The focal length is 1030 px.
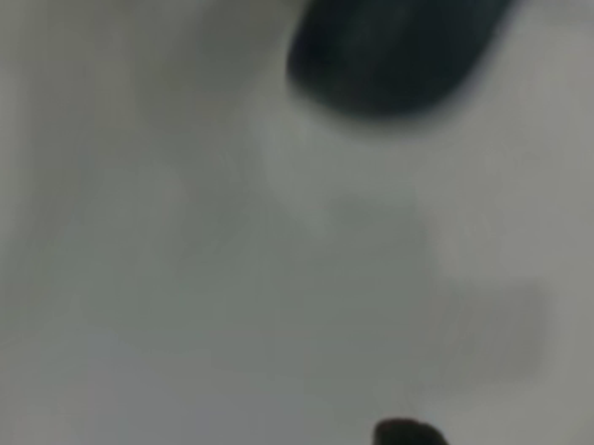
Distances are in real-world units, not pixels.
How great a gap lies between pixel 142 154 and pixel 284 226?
3.7 cm

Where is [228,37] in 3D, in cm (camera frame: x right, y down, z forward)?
(-1.5, -4.1, 22.8)

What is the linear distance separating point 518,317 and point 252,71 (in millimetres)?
88

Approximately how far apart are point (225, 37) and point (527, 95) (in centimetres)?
7.0

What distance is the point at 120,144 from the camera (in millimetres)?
229

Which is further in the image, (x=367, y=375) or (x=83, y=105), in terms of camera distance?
(x=367, y=375)

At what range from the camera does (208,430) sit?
0.814 feet

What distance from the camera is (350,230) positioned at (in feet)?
0.795

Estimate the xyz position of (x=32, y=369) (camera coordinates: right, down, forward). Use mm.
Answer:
(-62, 35, 238)

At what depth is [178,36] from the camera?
22.6 cm

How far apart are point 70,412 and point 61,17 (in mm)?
92

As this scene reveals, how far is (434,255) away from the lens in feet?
0.811

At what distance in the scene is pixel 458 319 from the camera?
0.826 feet

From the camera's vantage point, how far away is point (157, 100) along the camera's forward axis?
0.750 ft

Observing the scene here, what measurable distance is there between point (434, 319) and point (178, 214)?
0.067m

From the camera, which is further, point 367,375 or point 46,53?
point 367,375

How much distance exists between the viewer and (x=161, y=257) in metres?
0.237

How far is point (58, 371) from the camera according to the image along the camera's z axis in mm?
239

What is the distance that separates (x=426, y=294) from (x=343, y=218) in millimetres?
28

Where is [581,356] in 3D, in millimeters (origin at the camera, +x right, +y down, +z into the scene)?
(69, 33, 259)
